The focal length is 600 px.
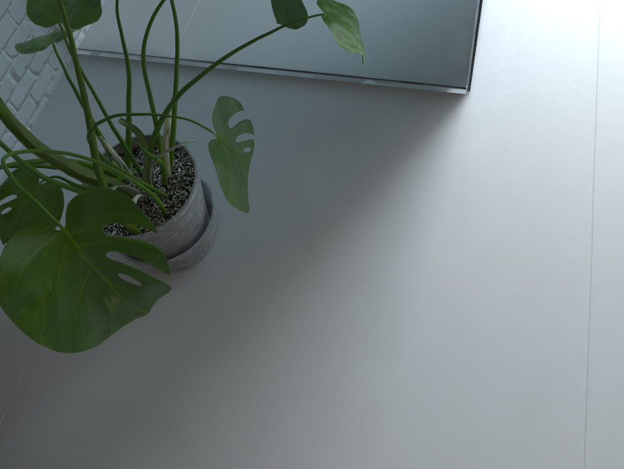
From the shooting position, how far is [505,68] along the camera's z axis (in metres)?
1.82

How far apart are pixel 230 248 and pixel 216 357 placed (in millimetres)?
304

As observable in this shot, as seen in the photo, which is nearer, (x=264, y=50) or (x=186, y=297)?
(x=186, y=297)

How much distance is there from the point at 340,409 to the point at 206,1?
3.91 feet

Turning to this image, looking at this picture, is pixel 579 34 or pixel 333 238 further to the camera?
pixel 579 34

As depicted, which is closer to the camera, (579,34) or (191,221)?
(191,221)

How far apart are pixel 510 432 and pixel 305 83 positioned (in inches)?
45.8

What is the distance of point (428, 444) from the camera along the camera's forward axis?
1.40 meters

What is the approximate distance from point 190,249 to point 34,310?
2.50 ft

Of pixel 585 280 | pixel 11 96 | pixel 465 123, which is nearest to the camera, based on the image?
pixel 585 280

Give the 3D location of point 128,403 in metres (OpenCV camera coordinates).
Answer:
(-0.46, 0.42, 1.53)

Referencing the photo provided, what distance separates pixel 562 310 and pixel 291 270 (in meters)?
0.69

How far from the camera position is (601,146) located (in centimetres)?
166

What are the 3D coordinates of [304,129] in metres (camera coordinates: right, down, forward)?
(-0.02, -0.32, 1.83)

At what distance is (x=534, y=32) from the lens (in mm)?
1871

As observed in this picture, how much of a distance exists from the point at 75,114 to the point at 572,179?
157cm

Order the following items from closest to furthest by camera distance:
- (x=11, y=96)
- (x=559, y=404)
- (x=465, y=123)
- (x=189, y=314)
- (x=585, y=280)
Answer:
(x=559, y=404) → (x=585, y=280) → (x=189, y=314) → (x=465, y=123) → (x=11, y=96)

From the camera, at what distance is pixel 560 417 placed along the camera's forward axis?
1384 millimetres

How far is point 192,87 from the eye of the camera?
1968 mm

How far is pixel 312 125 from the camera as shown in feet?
6.01

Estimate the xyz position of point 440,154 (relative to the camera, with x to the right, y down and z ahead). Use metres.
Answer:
(0.37, -0.23, 1.72)

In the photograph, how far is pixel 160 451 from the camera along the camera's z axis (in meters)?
1.47

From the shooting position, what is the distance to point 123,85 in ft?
6.62
